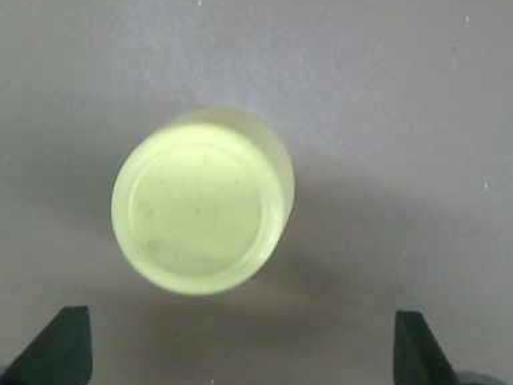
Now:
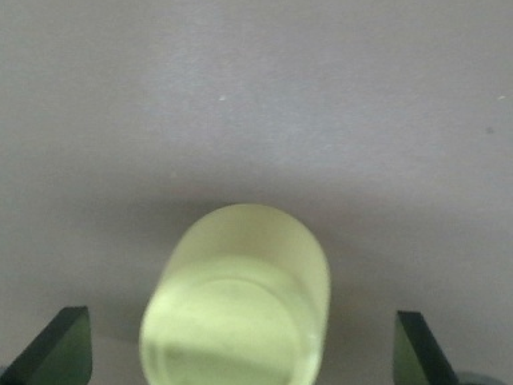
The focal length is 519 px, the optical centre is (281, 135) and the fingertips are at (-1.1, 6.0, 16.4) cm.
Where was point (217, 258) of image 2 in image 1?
[189, 125]
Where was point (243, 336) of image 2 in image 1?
[211, 199]
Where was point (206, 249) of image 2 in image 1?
[179, 127]
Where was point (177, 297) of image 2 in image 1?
[149, 159]
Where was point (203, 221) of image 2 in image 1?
[178, 116]
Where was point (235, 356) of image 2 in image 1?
[202, 217]
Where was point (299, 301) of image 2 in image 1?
[267, 169]
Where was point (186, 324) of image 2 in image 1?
[156, 184]
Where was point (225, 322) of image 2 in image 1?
[194, 185]
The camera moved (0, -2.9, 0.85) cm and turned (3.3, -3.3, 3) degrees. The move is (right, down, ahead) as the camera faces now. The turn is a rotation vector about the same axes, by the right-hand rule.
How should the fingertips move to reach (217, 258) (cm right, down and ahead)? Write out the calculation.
Same point in image 1: (189, 125)
Lens distortion: small
With the camera's turn undone = (189, 125) rotated by (-3.3, 3.3, -3) degrees = (220, 159)
Parallax in y = 159 - 258 = -99 px
Pixels from centre = 159 - 135 = 24 px
Depth = (focal length × move down - pixels from centre × move ahead) / parallax = (519 × (-2.9) - 24 × 0.85) / (-99) = (-1505.1 - 20.4) / (-99) = -1525.5 / (-99) = 15.4 cm
Right of the camera = (x - centre x) × depth / focal length = (217 - 281) × 15.4 / 519 = -1.9 cm
Down from the camera = (y - centre y) × depth / focal length = (258 - 135) × 15.4 / 519 = 3.6 cm
Offset = (right, down, depth) - fingertips = (-1.9, 3.6, 15.4) - (-1.1, 6.0, 16.4) = (-0.8, -2.4, -1.0) cm
Is that point where the fingertips would close? no
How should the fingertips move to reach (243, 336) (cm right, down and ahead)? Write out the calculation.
Same point in image 1: (211, 199)
Lens distortion: small
With the camera's turn undone = (211, 199) rotated by (-3.3, 3.3, -3) degrees = (245, 232)
Parallax in y = 232 - 336 = -104 px
Pixels from centre = 232 - 135 = 97 px
Depth = (focal length × move down - pixels from centre × move ahead) / parallax = (519 × (-2.9) - 97 × 0.85) / (-104) = (-1505.1 - 82.45) / (-104) = -1587.55 / (-104) = 15.3 cm
Right of the camera = (x - centre x) × depth / focal length = (243 - 281) × 15.3 / 519 = -1.1 cm
Down from the camera = (y - centre y) × depth / focal length = (336 - 135) × 15.3 / 519 = 5.9 cm
Offset = (right, down, depth) - fingertips = (-1.1, 5.9, 15.3) - (-1.1, 6.0, 16.4) = (0.0, -0.1, -1.1) cm
Is that point where the fingertips would close? yes
